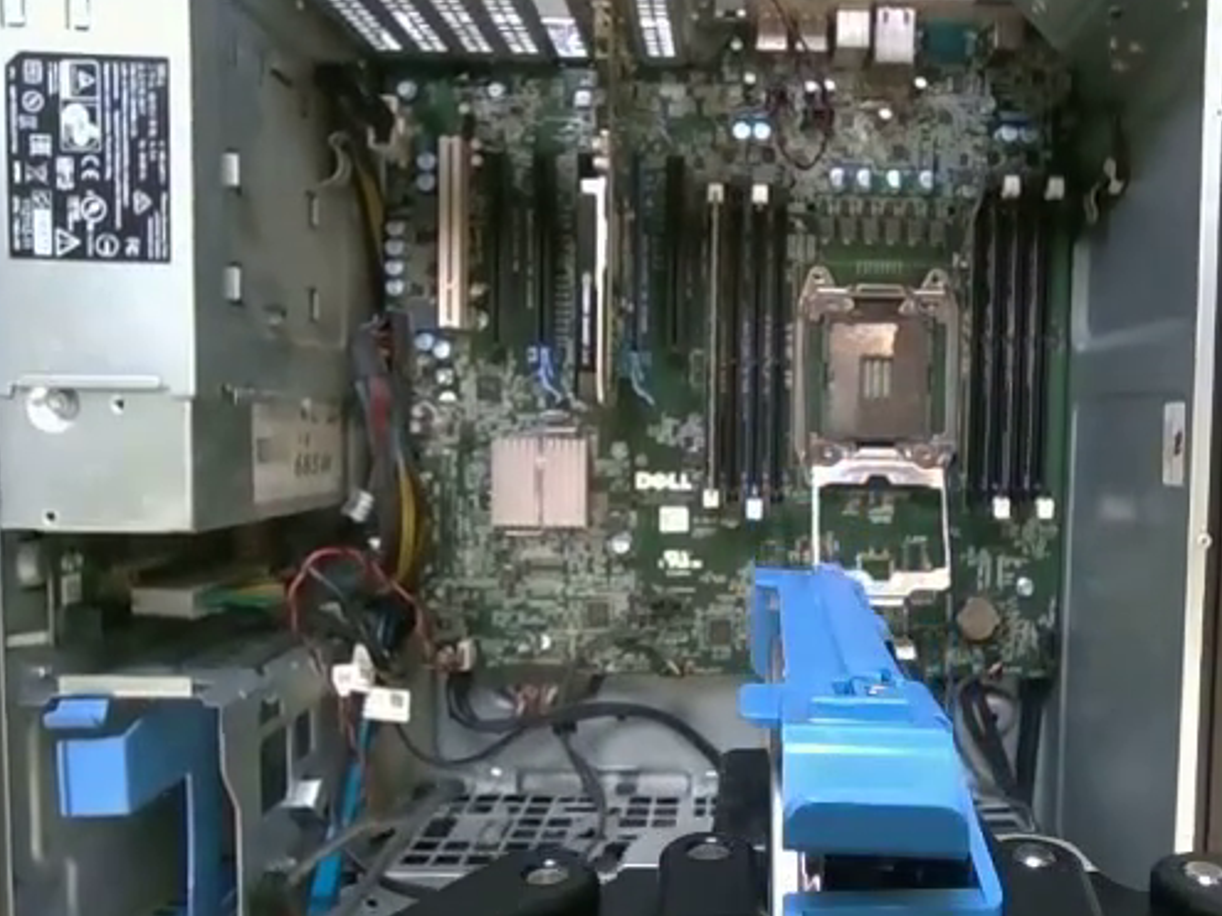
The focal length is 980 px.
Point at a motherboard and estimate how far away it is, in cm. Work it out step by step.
Pixel: (736, 314)
Edge pixels: (412, 367), (1064, 354)
Span in pixels = sqrt((1064 - 412)**2 + (367 - 354)**2) = 652 px
Physical span ~ 30.8 cm
Distance = focal length * physical span / span in pixels = 980 * 30.8 / 652 = 46.3 cm
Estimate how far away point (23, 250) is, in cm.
30.9
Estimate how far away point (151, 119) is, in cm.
30.8
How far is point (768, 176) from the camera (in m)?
0.458
